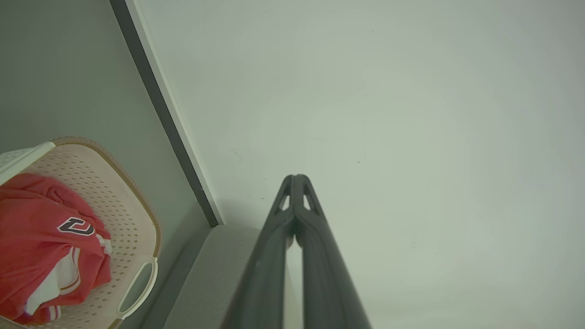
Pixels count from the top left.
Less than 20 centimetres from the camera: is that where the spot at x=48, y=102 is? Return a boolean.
False
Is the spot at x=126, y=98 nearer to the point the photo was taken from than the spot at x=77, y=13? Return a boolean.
False
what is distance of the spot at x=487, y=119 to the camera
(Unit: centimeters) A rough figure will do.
54 centimetres.
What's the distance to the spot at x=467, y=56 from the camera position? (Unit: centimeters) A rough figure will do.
49 centimetres.
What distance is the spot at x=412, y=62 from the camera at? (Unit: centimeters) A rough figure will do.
52 centimetres.
